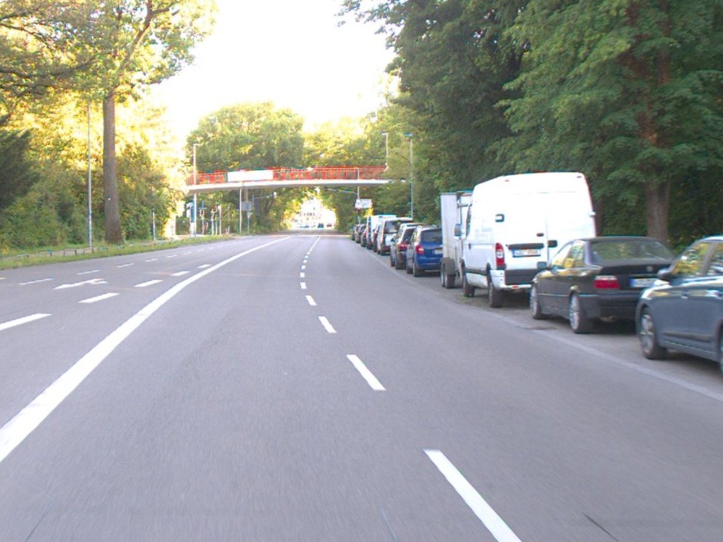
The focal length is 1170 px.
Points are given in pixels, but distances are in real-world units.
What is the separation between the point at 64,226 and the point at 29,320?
172 ft

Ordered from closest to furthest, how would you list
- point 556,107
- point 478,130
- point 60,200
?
point 556,107, point 478,130, point 60,200

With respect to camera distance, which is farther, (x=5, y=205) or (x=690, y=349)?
(x=5, y=205)

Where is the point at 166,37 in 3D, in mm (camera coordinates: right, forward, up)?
(-11263, 66695, 12949)

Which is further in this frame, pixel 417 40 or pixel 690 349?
pixel 417 40

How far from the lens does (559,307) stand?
19.0 metres

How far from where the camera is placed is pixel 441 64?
138 feet

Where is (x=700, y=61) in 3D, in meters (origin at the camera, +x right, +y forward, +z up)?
(8.45, 30.10, 5.03)

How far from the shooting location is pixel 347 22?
4436 cm

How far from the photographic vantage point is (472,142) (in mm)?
40143

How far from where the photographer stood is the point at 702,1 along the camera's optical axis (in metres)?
28.5

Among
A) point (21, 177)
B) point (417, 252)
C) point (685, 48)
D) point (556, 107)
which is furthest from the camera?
point (21, 177)

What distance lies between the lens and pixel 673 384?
1226 cm

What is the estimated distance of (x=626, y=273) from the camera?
666 inches

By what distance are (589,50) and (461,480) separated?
21.0 metres

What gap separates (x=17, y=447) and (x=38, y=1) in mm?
34417

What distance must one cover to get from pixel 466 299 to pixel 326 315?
615 centimetres

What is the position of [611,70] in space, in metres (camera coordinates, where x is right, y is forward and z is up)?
(5.75, 27.52, 4.43)

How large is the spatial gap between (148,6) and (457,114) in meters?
25.1

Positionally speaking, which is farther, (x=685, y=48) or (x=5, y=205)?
(x=5, y=205)

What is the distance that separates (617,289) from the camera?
16.9 m

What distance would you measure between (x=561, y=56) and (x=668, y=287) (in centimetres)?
1582

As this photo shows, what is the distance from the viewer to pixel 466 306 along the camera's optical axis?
23.8 m
